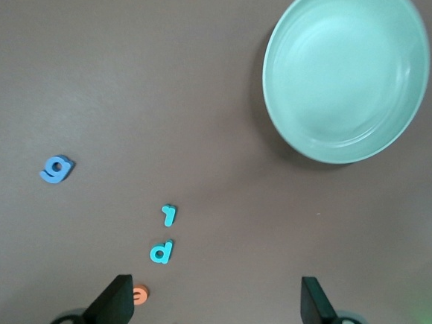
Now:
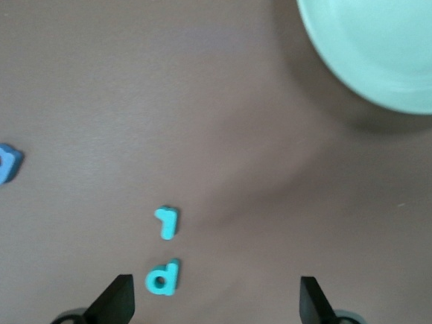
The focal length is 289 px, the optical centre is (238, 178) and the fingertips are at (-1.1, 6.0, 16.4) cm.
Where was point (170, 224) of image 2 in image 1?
[170, 216]
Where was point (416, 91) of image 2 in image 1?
[327, 148]
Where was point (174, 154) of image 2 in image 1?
[178, 170]
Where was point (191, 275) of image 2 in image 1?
[181, 250]
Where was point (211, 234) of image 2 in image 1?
[196, 224]
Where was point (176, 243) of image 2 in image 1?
[173, 229]
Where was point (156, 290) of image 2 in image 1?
[155, 260]
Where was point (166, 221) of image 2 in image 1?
[168, 214]
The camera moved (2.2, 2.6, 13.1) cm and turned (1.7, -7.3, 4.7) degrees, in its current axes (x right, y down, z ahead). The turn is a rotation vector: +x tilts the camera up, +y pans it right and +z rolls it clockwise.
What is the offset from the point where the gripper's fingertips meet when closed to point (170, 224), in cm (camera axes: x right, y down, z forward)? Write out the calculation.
Same point in image 1: (170, 216)
Lens distortion: small
Corrected for the turn = (170, 216) rotated by (-1.7, 7.3, -4.7) degrees = (211, 228)
Disparity in x = 211 - 170 = 41 px
Pixels from centre = 211 - 238 = -27 px
Depth = (focal length * move right - pixels from centre * move ahead) / disparity = (289 * 2.2 - (-27) * 13.1) / 41 = (635.8 - (-353.7)) / 41 = 989.5 / 41 = 24.1 cm
Right of the camera = (x - centre x) * depth / focal length = (170 - 238) * 24.1 / 289 = -5.7 cm
Down from the camera = (y - centre y) * depth / focal length = (224 - 178) * 24.1 / 289 = 3.8 cm
From the fingertips = (right, down, depth) - fingertips = (-5.7, 3.8, 24.1) - (-1.1, 6.0, 16.4) = (-4.6, -2.2, 7.7) cm
Between the fingers? no
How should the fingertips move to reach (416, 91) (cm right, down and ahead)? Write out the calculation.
Same point in image 1: (327, 148)
Lens distortion: small
Corrected for the turn = (327, 148) rotated by (-1.7, 7.3, -4.7) degrees = (366, 146)
Disparity in y = 146 - 91 = 55 px
Pixels from centre = 146 - 178 = -32 px
Depth = (focal length * move down - pixels from centre * move ahead) / disparity = (289 * 2.6 - (-32) * 13.1) / 55 = (751.4 - (-419.2)) / 55 = 1170.6 / 55 = 21.3 cm
Right of the camera ≈ 13.3 cm
Down from the camera ≈ -6.5 cm
From the fingertips = (right, down, depth) - fingertips = (13.3, -6.5, 21.3) - (-1.1, 6.0, 16.4) = (14.4, -12.5, 4.9) cm
Between the fingers? no
